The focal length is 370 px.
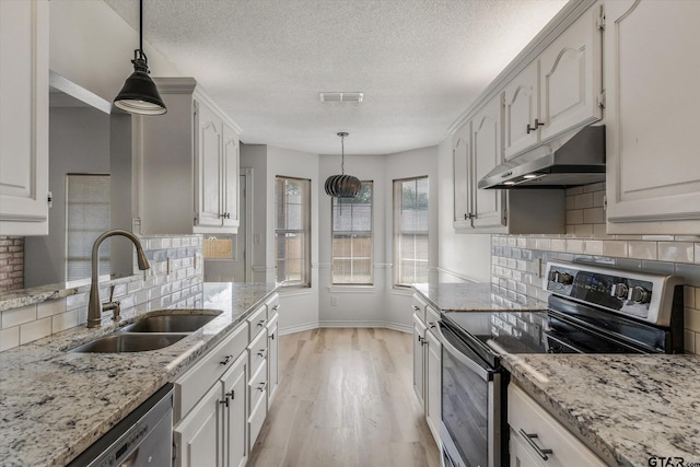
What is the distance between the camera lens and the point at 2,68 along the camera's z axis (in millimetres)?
950

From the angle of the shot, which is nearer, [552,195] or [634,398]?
[634,398]

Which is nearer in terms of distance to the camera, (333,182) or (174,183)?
(174,183)

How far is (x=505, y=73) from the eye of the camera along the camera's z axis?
78.3 inches

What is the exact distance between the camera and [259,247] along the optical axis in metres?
4.85

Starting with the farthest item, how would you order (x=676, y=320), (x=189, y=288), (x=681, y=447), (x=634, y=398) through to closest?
(x=189, y=288)
(x=676, y=320)
(x=634, y=398)
(x=681, y=447)

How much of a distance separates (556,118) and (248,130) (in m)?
3.40

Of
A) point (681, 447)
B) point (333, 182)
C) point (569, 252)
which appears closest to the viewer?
point (681, 447)

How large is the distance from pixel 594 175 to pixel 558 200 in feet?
1.78

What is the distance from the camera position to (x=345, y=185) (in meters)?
4.21

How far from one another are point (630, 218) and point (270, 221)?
13.9 feet

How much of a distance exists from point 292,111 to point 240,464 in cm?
285

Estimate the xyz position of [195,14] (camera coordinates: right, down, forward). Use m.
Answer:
(-0.84, -1.18, 1.99)

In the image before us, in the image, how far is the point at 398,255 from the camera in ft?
17.4

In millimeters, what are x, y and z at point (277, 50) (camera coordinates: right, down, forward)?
(-470, -1179, 2375)

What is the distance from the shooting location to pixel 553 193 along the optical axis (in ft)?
6.82

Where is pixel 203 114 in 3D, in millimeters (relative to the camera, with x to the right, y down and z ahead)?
(-905, -739, 2281)

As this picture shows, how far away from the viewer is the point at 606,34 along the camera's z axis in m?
1.25

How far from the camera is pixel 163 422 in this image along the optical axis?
107 cm

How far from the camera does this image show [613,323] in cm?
149

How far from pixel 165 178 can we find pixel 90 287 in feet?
2.49

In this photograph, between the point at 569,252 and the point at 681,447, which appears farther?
the point at 569,252

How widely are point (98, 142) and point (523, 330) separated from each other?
2.38m
